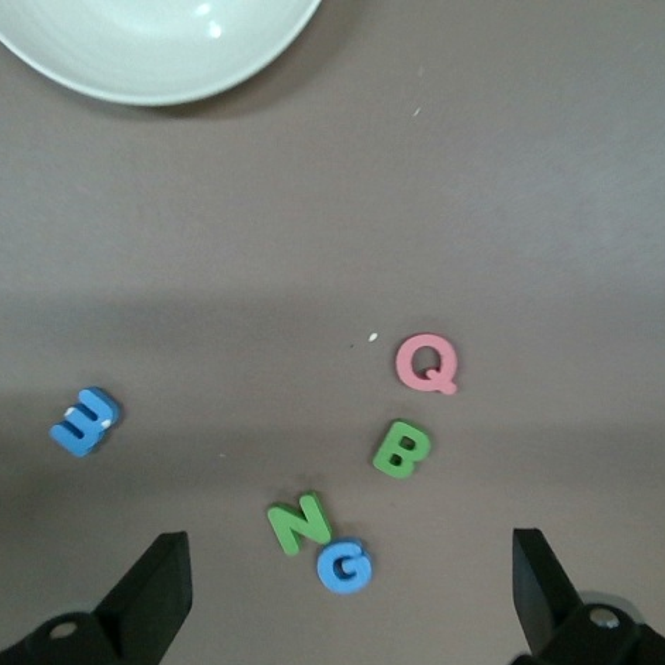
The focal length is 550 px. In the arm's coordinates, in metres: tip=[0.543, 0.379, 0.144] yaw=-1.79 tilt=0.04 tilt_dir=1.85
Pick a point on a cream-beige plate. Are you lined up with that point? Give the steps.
Cream-beige plate: at (146, 43)
Going straight down, the gripper lands at: (375, 410)
Offset right in the picture ≈ -0.113 m
Offset up in the picture ≈ 0.196 m
Picture right, in the arm's axes = (cos(yaw), sin(yaw)) = (cos(-1.79), sin(-1.79)) = (-0.217, -0.976)
Picture up, in the arm's axes = (-sin(yaw), cos(yaw)) = (0.976, -0.217)
Move = offset right · picture right + offset up · picture up = -0.113 · (-0.217, -0.976) + 0.196 · (0.976, -0.217) = (0.216, 0.068) m
Goal = tip + move = (0.543, 0.379) + (0.216, 0.068) = (0.759, 0.447) m
Length of the move = √(0.216² + 0.068²) = 0.226 m
Lined up (within 0.02 m)? 0.226 ≥ 0.02, so no
